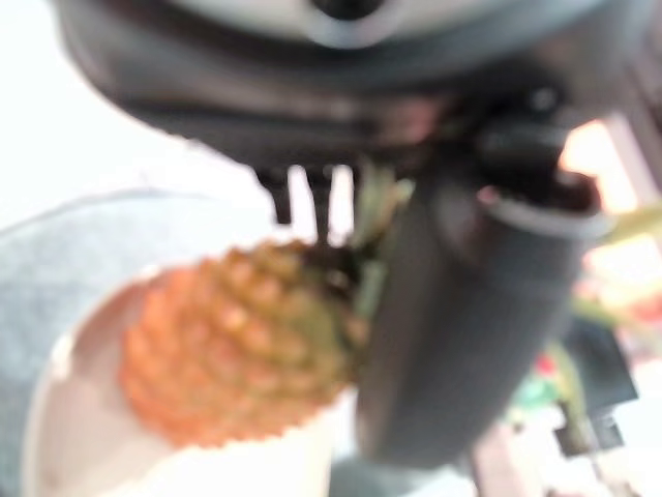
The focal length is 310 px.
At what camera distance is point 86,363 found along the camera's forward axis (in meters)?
0.11

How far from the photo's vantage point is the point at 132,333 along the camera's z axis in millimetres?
108

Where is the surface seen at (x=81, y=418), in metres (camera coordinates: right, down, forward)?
(-0.085, 0.050, 0.100)

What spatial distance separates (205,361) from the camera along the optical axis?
0.10 meters

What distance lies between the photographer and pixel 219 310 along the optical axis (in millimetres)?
95

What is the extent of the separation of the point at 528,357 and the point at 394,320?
2.3cm

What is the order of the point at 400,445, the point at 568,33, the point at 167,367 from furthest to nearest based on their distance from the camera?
the point at 167,367, the point at 400,445, the point at 568,33

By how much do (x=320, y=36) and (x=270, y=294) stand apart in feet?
0.22

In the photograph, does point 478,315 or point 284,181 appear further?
point 284,181

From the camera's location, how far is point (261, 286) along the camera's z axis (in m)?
0.09

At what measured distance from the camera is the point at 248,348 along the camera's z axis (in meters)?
0.09

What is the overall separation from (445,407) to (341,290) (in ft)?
0.14

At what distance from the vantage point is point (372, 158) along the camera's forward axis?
0.06m

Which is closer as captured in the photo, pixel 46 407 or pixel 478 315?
pixel 478 315

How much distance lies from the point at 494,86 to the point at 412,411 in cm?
6.2

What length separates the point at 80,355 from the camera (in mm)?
105

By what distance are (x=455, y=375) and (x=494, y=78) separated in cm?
4.9

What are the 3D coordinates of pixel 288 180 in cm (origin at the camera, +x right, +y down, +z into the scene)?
(-2.0, -2.8, 11.0)

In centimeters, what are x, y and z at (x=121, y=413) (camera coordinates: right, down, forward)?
(-7.8, 5.3, 11.0)

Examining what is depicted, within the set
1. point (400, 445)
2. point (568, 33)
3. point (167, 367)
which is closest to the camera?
point (568, 33)

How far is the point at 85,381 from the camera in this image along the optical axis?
10.5 centimetres

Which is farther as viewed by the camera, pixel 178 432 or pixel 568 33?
pixel 178 432
